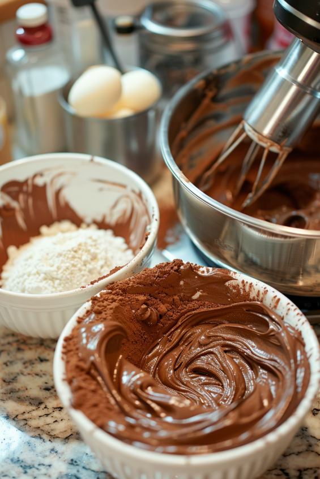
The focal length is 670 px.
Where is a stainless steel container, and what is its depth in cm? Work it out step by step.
Pixel: (115, 138)
Opposite edges: (64, 115), (160, 156)
Size in pixels = √((160 − 64)² + (156 − 115)²) = 104 px
Physical size ≈ 10.7 cm
Distance from the camera = focal length × physical size ÷ size in pixels = 670 × 10.7 ÷ 104 = 68.9 cm
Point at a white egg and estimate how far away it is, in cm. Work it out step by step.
Pixel: (96, 91)
Opposite edges: (75, 109), (118, 70)
Size in pixels = √((118 − 75)² + (109 − 70)²) = 58 px
Physical size ≈ 5.7 cm
Distance from the camera = focal length × physical size ÷ size in pixels = 670 × 5.7 ÷ 58 = 65.8 cm
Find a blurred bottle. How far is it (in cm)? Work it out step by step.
Pixel: (37, 82)
Opposite edges: (32, 3), (42, 152)
Size in pixels = √((42 − 32)² + (152 − 3)²) = 149 px
Physical size ≈ 16.2 cm
Distance from the camera = focal length × physical size ÷ size in pixels = 670 × 16.2 ÷ 149 = 72.8 cm
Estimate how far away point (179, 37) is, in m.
0.728
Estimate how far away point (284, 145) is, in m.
0.596
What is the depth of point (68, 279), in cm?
56.3
